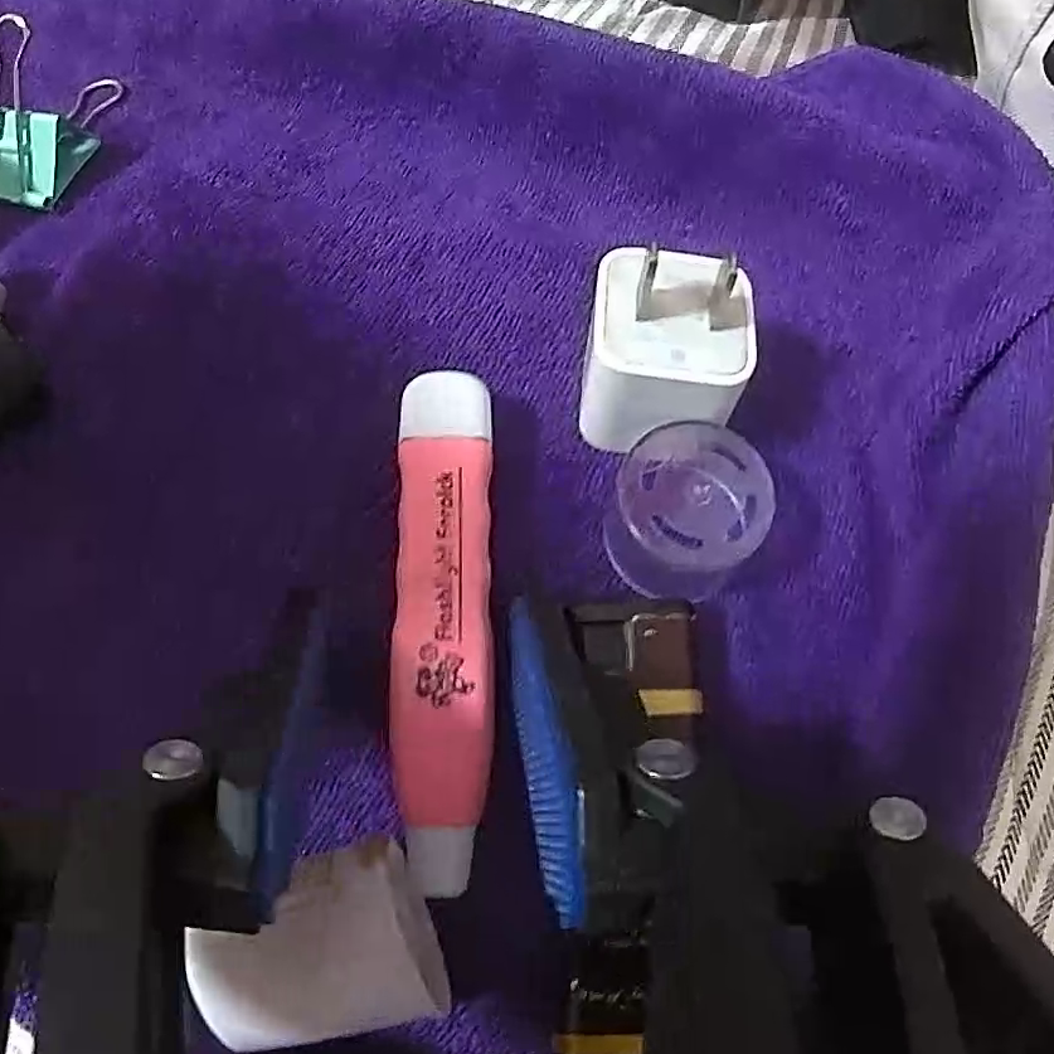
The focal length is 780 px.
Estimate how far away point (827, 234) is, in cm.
14.5
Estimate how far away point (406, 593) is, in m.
0.12
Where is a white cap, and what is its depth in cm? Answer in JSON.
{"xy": [441, 404], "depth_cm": 13.6}
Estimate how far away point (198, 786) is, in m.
0.07
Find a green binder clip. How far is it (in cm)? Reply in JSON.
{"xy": [49, 149], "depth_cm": 18.5}
